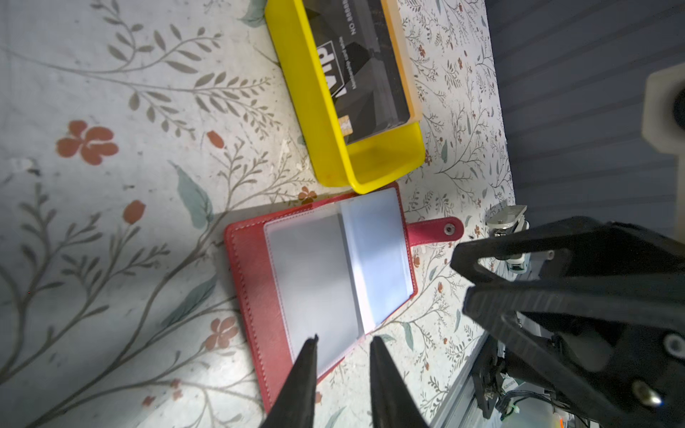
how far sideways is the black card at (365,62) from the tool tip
Close to 17 millimetres to the right.
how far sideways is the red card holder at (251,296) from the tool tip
Close to 46 millimetres to the left.
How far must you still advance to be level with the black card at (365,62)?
111 millimetres from the fingertips.
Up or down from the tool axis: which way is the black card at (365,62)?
Go up.
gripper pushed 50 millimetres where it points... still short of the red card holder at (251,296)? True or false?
false
